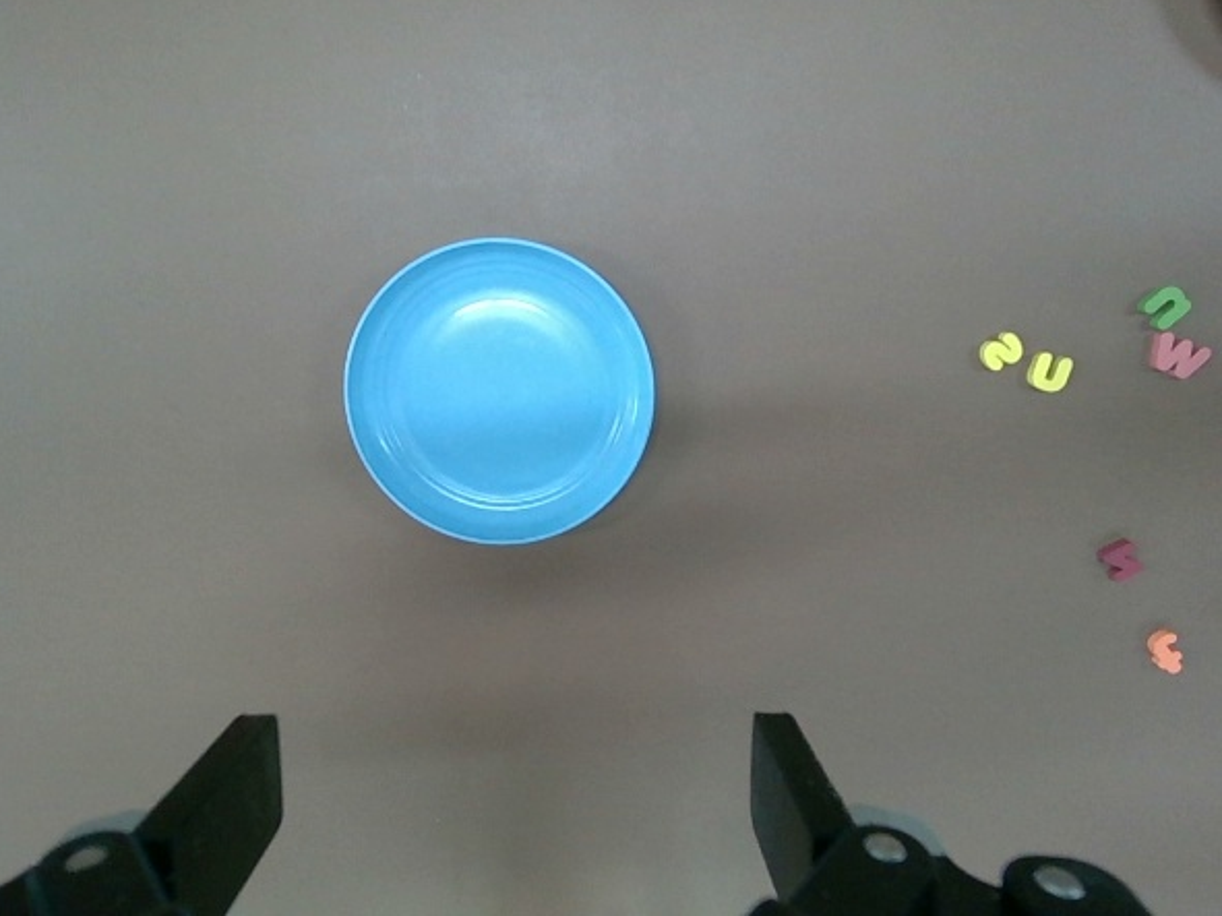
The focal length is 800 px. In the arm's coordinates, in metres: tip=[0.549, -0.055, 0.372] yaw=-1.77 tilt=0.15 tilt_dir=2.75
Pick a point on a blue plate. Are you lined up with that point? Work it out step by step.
Blue plate: pixel (501, 373)
Going straight down, the gripper lands at: (568, 390)
Error right in the picture ≈ -0.043 m
Error up in the picture ≈ 0.013 m
Picture right, in the arm's axes = (cos(yaw), sin(yaw)) = (cos(-1.77), sin(-1.77)) = (-0.198, -0.980)
Picture up, in the arm's axes = (-sin(yaw), cos(yaw)) = (0.980, -0.198)
Move = error right × picture right + error up × picture up = -0.043 × (-0.198, -0.980) + 0.013 × (0.980, -0.198) = (0.021, 0.040) m
Goal = tip + move = (0.549, -0.055) + (0.021, 0.040) = (0.570, -0.015) m
Distance to move = √(0.021² + 0.040²) = 0.045 m
Lined up (within 0.02 m)? 0.045 ≥ 0.02, so no
